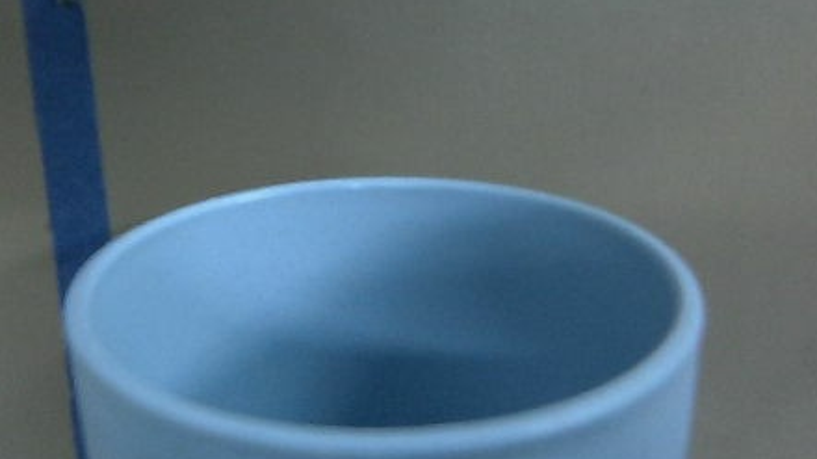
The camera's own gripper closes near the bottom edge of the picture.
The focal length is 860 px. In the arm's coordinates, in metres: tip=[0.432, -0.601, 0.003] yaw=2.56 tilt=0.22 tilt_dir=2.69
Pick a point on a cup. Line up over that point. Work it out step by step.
Cup: at (351, 381)
Going straight down, the gripper lands at: (356, 445)
Gap right in the image: about 0.000 m
Gap up in the image: about 0.012 m
Image right, in the arm's axes = (cos(yaw), sin(yaw)) = (cos(2.56), sin(2.56)) = (-0.836, 0.549)
Image up, in the arm's axes = (-sin(yaw), cos(yaw)) = (-0.549, -0.836)
Move = gap right * image right + gap up * image up = 0.000 * (-0.836, 0.549) + 0.012 * (-0.549, -0.836) = (-0.007, -0.010) m
Goal = tip + move = (0.432, -0.601) + (-0.007, -0.010) = (0.425, -0.611) m
Length of the move = sqrt((-0.007)^2 + (-0.010)^2) = 0.012 m
Lined up before moving (within 0.02 m)? 0.012 < 0.02, so yes
